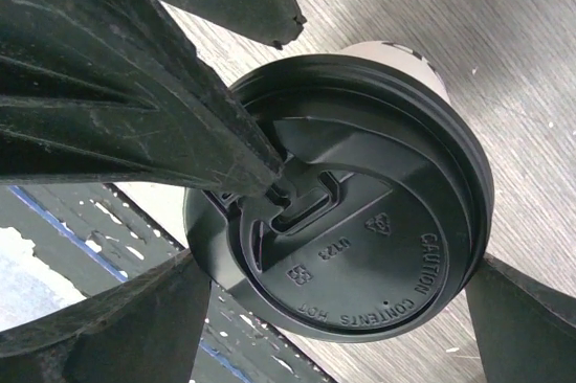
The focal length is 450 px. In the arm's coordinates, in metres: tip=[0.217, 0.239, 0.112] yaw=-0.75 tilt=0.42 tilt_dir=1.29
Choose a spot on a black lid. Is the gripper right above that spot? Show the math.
Black lid: pixel (344, 254)
Going straight down, the gripper lands at: (337, 258)
Error right in the image ~ 0.007 m
Error up in the image ~ 0.017 m
Image right, in the arm's axes = (cos(yaw), sin(yaw)) = (cos(-0.75), sin(-0.75)) = (0.732, -0.682)
Image up, in the arm's axes = (-sin(yaw), cos(yaw)) = (0.682, 0.732)
Move = error right * image right + error up * image up = 0.007 * (0.732, -0.682) + 0.017 * (0.682, 0.732) = (0.017, 0.008) m
Goal = tip + move = (0.217, 0.239) + (0.017, 0.008) = (0.234, 0.247) m
Length of the move = sqrt(0.017**2 + 0.008**2) = 0.019 m
Lined up (within 0.02 m)? 0.019 < 0.02, so yes
